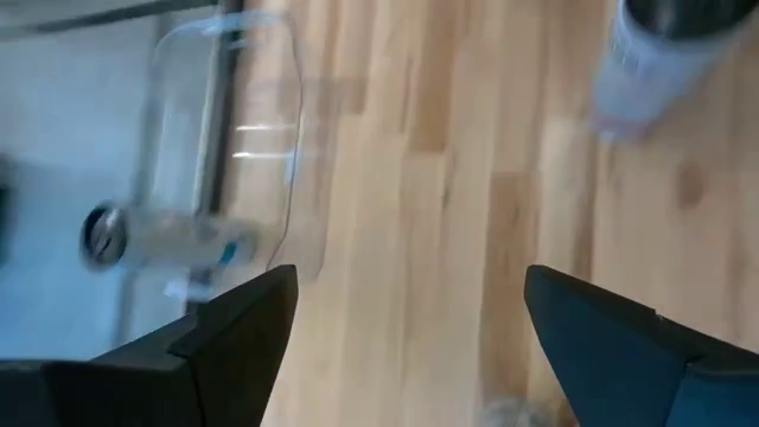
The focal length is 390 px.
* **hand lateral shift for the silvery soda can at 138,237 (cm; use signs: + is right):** -20
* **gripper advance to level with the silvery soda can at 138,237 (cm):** 18
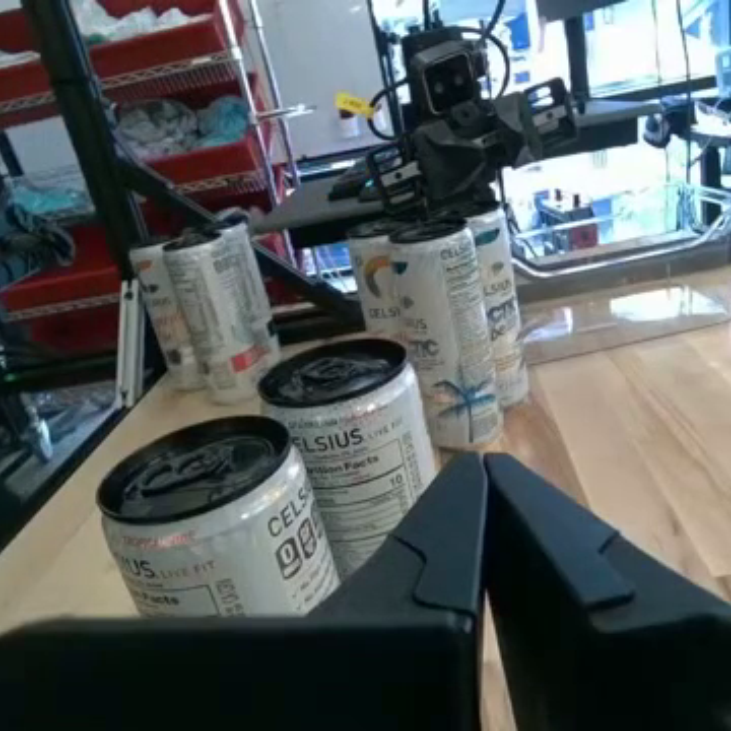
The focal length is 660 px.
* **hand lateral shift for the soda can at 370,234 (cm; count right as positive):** -5
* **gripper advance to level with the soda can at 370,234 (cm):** 35
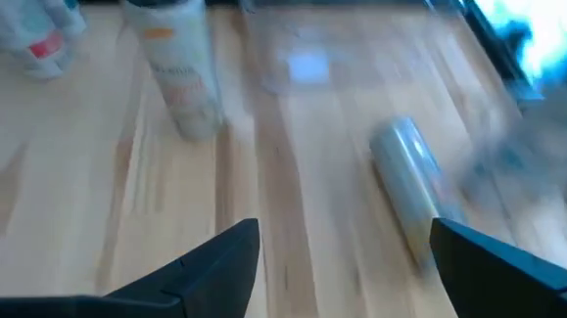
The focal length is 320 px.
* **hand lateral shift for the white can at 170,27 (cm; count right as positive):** -12
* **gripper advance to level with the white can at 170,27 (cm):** 17
